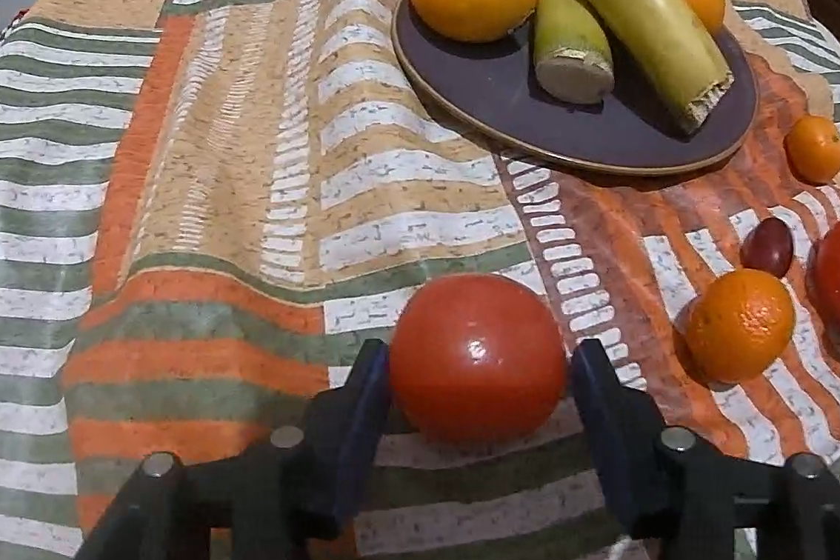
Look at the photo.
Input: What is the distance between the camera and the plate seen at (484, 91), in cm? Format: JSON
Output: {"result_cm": 19.0}
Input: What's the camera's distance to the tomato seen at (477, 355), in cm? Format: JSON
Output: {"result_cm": 9.9}
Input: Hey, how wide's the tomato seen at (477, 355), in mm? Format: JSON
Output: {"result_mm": 43}
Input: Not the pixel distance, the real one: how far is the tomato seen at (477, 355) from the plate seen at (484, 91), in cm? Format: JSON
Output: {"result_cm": 12.7}
